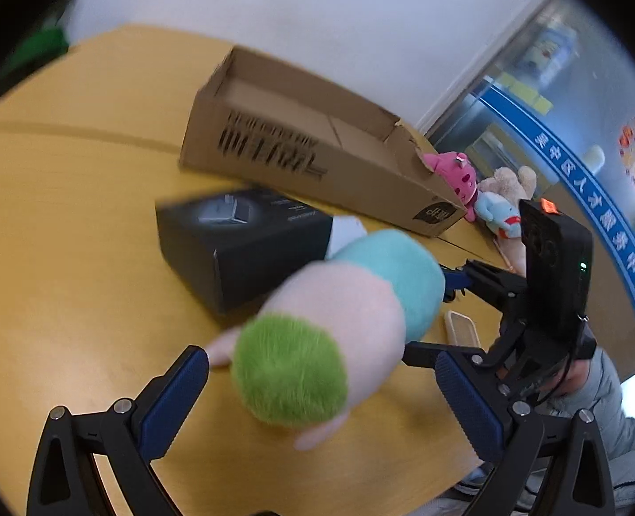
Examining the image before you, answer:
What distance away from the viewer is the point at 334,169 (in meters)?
0.30

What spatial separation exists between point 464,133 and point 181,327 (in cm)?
130.0

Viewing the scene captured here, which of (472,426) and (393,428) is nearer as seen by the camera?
(472,426)

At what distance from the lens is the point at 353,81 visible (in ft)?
3.00

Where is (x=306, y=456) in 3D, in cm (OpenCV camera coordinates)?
(-0.8, 14.2, 15.8)

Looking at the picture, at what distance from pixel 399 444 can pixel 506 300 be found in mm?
165

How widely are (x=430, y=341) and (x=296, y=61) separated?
39.29 inches

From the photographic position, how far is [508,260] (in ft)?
2.29

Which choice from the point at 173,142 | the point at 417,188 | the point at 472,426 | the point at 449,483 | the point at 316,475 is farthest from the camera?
the point at 417,188

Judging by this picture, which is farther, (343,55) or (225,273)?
(343,55)

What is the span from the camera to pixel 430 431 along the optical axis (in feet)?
0.72

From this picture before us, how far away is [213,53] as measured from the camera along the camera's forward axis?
21.49 inches

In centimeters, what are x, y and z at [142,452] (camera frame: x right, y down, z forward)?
(-4.8, 5.2, 4.8)

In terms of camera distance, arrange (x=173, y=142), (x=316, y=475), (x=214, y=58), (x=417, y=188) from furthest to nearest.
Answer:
(x=214, y=58), (x=417, y=188), (x=173, y=142), (x=316, y=475)

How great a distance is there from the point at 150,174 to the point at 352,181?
23.4 centimetres

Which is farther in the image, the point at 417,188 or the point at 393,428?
the point at 417,188

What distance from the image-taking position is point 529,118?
720mm

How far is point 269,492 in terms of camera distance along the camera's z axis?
0.423 feet

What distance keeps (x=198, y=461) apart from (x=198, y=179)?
25.7 centimetres

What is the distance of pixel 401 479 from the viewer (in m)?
0.17

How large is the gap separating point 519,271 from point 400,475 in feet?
2.50

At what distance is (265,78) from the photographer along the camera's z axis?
1.500 feet

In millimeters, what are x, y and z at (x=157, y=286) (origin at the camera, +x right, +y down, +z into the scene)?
(-120, 20, 179)
